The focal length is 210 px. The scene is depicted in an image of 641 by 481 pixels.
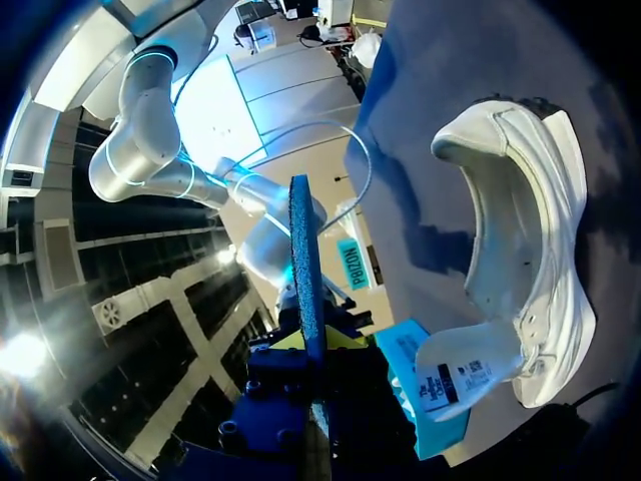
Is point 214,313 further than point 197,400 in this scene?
Yes

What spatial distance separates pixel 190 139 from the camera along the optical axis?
55.81 inches

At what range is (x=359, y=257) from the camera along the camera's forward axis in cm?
172.4

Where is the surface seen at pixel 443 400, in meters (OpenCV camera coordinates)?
(0.084, 0.104, 0.096)

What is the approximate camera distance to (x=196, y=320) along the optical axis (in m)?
4.313

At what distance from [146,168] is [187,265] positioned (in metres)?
5.476

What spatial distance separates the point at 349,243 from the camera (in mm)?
1741

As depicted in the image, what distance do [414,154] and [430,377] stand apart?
340mm

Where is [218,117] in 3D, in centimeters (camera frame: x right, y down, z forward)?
(-83.1, -106.1, 138.4)

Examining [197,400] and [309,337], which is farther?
[197,400]

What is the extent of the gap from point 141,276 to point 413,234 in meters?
4.750

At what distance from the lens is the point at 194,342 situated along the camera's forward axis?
12.885 feet

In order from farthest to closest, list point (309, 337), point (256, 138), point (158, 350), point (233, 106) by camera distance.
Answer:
point (158, 350), point (256, 138), point (233, 106), point (309, 337)

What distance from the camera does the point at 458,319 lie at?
330mm

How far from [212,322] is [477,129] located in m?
5.967

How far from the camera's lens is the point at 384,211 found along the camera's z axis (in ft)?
2.022

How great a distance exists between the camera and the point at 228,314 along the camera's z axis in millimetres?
5668

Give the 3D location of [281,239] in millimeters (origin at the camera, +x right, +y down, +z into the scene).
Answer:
(-62, -9, 353)

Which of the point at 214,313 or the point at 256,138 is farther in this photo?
the point at 214,313

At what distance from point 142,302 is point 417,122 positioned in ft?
15.252

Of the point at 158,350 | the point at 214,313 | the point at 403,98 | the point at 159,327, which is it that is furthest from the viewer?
the point at 214,313

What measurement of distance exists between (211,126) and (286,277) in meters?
1.717

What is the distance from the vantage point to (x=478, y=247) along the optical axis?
124mm
